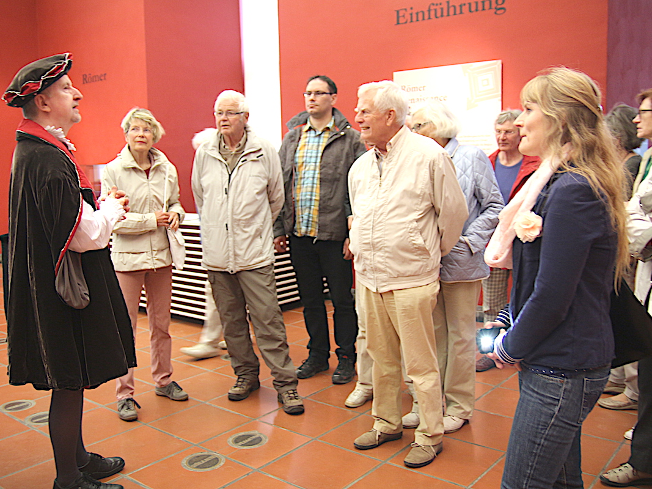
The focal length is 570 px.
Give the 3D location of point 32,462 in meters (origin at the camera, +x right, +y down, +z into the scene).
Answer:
(-1.54, 1.14, 3.04)

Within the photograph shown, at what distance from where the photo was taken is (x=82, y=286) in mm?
2415

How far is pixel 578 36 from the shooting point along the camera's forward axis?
4923mm

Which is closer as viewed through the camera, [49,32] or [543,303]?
[543,303]

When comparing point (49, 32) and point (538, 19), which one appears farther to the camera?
point (49, 32)

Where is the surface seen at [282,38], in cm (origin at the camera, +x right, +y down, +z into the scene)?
(-53, -252, 702)

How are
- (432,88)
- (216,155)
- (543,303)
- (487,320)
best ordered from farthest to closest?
(432,88), (487,320), (216,155), (543,303)

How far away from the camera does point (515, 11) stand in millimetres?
5257

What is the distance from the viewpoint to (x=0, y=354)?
195 inches

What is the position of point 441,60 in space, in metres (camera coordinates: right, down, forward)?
(1.16, -1.86, 5.77)

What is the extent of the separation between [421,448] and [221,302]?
5.11 feet

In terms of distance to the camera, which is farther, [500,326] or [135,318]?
[135,318]

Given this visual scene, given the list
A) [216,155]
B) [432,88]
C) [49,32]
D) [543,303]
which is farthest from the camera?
[49,32]

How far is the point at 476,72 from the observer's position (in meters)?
5.52

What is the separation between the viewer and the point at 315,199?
4052 millimetres

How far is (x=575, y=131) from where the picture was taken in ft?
5.46

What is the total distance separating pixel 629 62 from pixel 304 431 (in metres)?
4.69

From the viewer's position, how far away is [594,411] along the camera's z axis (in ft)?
11.4

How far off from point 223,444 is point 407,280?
140 cm

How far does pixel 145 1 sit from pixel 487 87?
4.63 m

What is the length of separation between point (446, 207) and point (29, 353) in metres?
1.98

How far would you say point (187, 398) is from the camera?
3.84 metres

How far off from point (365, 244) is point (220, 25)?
6552 mm
